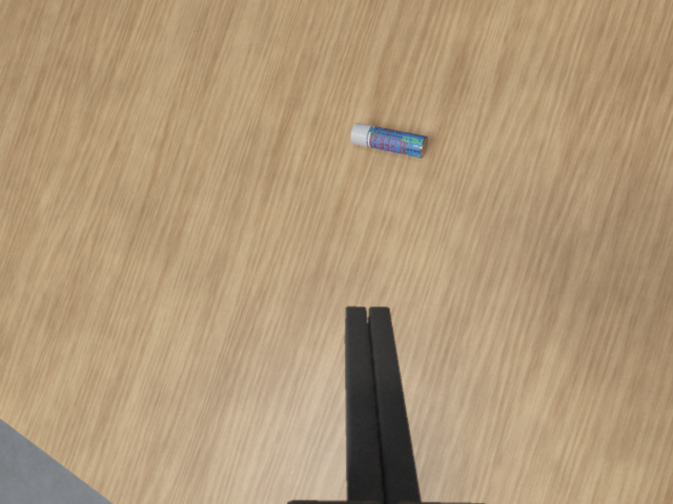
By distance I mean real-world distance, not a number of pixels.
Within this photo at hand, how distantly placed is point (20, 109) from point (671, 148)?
564 millimetres

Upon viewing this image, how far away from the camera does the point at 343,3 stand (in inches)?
12.66

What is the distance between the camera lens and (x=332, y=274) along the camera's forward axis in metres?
0.293

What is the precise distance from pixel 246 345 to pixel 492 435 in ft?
0.563

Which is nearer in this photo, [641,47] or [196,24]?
[641,47]

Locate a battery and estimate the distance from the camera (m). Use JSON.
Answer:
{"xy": [389, 140], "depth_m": 0.277}

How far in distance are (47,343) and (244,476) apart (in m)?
0.226

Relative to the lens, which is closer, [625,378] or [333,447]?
[625,378]

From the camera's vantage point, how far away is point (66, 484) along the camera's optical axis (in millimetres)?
1134

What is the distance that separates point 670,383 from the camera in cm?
21.7

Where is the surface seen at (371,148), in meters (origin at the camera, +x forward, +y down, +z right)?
(0.296, -0.072, 0.024)

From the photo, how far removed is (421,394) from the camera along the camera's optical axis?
0.261 m

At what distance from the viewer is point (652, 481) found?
8.44 inches

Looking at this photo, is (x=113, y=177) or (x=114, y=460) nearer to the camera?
(x=114, y=460)

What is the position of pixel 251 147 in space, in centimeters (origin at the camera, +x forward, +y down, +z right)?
(33.3, -8.2, -6.6)

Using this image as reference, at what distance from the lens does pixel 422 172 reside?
28.0 cm

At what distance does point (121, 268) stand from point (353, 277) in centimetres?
21.0

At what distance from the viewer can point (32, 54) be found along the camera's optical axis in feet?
1.491
